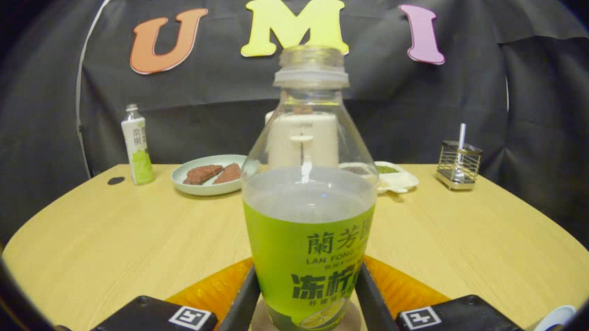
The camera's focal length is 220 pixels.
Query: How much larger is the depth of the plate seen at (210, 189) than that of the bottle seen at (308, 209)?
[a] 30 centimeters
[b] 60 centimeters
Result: a
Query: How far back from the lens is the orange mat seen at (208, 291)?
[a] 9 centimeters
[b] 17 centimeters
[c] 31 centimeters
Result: a
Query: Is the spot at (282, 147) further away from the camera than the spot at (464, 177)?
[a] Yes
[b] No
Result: b
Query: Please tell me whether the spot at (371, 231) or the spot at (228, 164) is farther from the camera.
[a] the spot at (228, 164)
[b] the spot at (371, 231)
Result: a
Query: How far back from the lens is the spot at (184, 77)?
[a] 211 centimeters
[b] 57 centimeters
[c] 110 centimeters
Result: b
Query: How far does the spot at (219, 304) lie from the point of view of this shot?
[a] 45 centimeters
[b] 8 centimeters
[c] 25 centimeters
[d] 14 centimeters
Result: b
